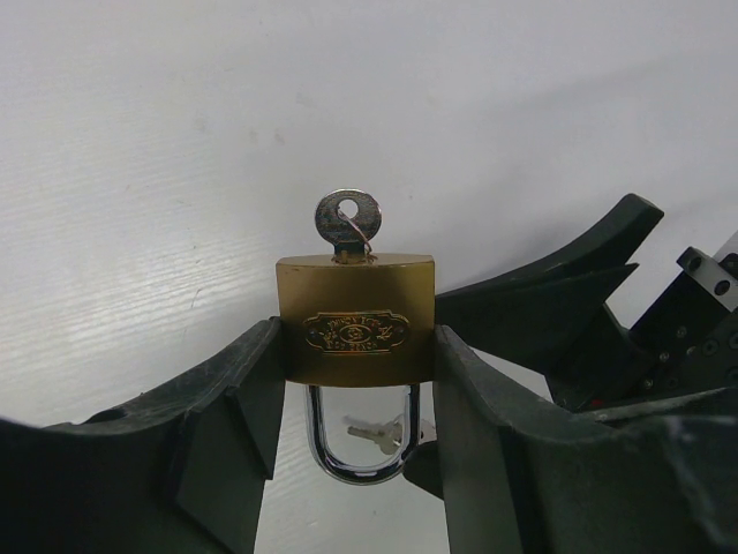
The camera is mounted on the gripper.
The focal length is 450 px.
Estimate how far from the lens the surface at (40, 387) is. 24.0 centimeters
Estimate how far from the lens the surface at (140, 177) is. 25.9 centimeters
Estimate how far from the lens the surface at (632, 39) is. 37.4 centimeters
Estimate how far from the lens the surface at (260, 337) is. 12.3 centimeters
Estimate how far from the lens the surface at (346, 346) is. 13.6 centimeters
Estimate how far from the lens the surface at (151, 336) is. 25.7 centimeters
